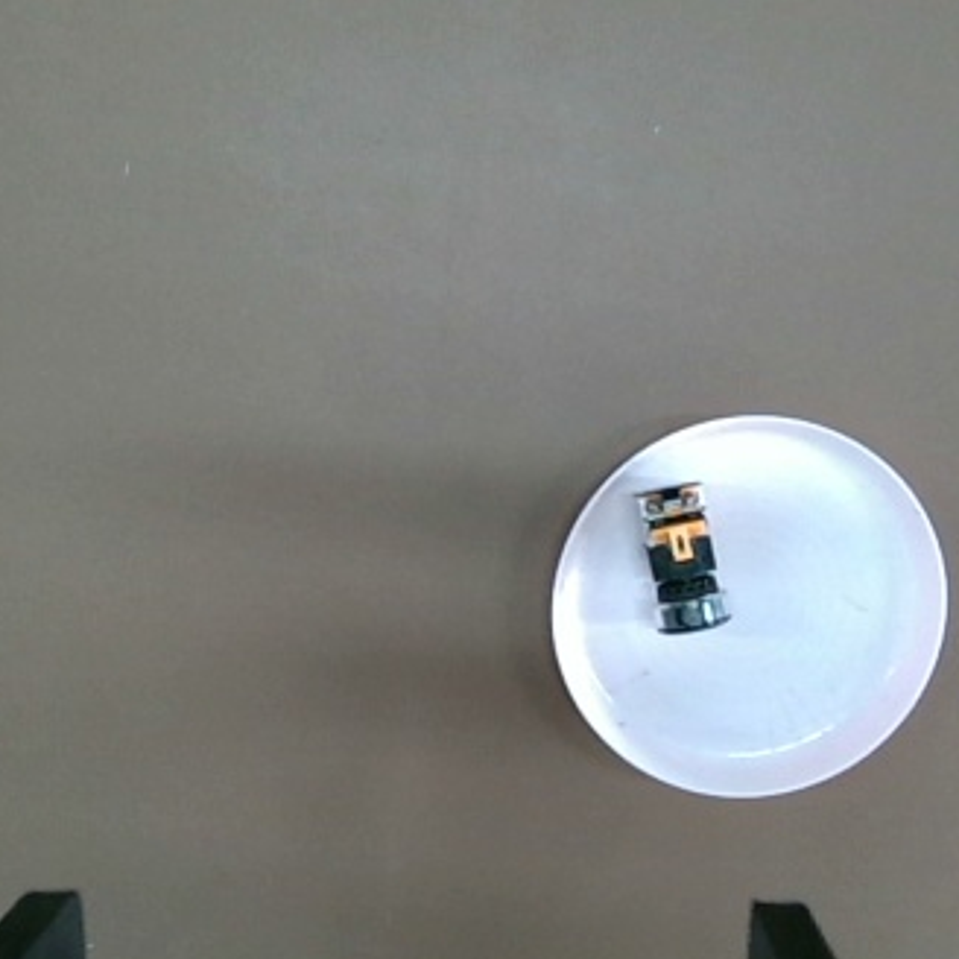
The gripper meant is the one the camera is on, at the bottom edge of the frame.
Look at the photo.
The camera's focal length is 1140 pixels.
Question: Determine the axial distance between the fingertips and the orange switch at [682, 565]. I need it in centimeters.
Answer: 34

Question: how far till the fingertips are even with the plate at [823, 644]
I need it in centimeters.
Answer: 38

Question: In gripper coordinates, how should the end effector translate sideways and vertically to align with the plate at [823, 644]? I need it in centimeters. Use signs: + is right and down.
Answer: 17, 5

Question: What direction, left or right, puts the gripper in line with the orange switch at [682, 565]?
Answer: right

